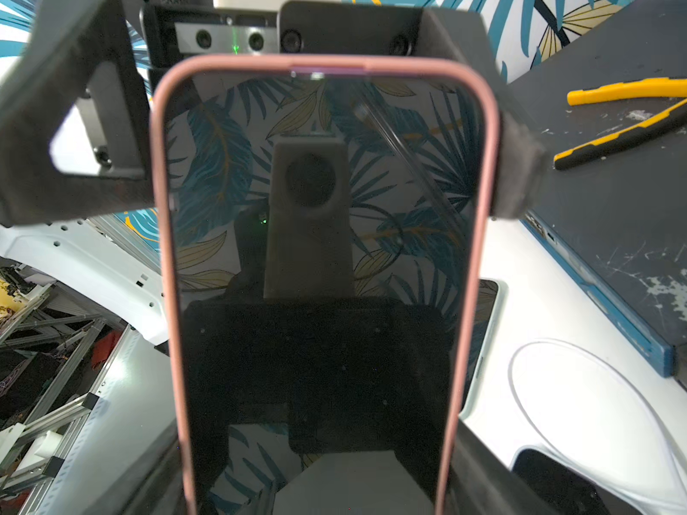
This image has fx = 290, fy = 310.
Are the camera and the dark box seen at column 644, row 267 separated by more than 40 centimeters? Answer yes or no.
no

Between pixel column 545, row 36 and pixel column 113, row 22, what's closest to the camera?
Pixel column 113, row 22 is nearer.

Tell me how far into the scene pixel column 171, row 497 sits, measured from the camera. Use cm.
Looks like 7.1 centimeters.

Report the depth value at pixel column 615, row 486. Use cm.
It's about 21.7 centimeters away.

Need to know how much deeper pixel column 618, row 375 is than pixel column 117, row 129. Use cm.
Just about 16.5 centimeters.

Estimate the camera's range to pixel column 541, row 309. Use cm.
It's 31.2 centimeters away.

